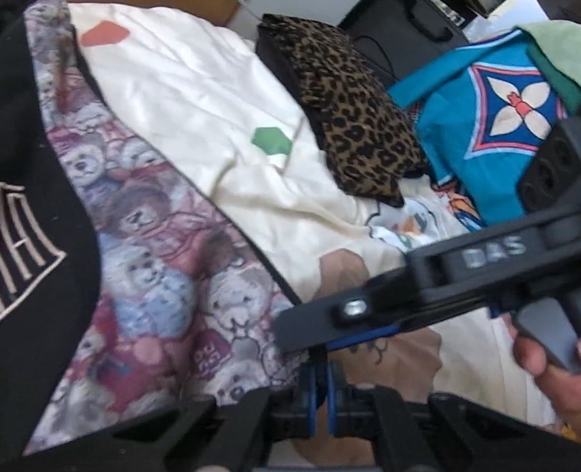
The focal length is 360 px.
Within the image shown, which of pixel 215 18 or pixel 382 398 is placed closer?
pixel 382 398

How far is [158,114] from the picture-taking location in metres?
0.283

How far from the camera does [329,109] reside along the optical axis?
14.74 inches

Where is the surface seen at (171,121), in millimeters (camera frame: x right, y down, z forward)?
(-104, -102, 286)

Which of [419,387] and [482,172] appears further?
[482,172]

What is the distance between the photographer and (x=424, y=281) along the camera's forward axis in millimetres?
108

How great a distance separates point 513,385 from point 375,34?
813 millimetres

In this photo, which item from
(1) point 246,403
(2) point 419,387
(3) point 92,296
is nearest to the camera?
(1) point 246,403

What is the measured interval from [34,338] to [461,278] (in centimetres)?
17.1

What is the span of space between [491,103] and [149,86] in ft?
1.532

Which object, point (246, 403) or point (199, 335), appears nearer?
point (246, 403)

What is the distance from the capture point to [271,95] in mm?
394

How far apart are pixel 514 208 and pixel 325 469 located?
520mm

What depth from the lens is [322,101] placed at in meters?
0.374

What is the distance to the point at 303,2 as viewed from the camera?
0.510 meters

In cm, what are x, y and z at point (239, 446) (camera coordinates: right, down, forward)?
(-1.2, 4.4, 6.5)

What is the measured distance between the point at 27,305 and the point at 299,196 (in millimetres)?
225

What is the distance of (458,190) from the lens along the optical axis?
0.531 m

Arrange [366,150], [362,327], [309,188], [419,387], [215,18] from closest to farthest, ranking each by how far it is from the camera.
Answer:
[362,327] < [419,387] < [309,188] < [366,150] < [215,18]

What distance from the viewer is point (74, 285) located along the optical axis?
14.5 cm

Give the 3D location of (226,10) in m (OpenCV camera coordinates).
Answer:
(-0.105, -0.356, 0.466)

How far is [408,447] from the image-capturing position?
60 mm

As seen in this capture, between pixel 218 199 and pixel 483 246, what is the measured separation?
19.6cm
